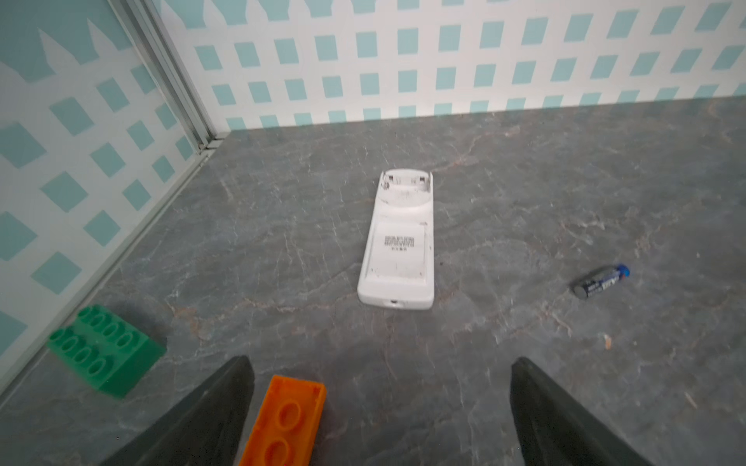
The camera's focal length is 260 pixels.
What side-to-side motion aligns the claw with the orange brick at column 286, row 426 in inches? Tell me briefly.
1.8 in left.
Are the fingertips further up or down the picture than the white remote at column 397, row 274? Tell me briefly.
In the picture, the fingertips appear further down.
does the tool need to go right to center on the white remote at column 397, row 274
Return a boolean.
true
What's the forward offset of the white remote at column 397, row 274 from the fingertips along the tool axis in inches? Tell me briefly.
3.7 in forward.
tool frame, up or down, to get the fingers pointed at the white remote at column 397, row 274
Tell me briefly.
Move down.
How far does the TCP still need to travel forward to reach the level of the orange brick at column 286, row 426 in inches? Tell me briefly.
Looks like 0.7 in.
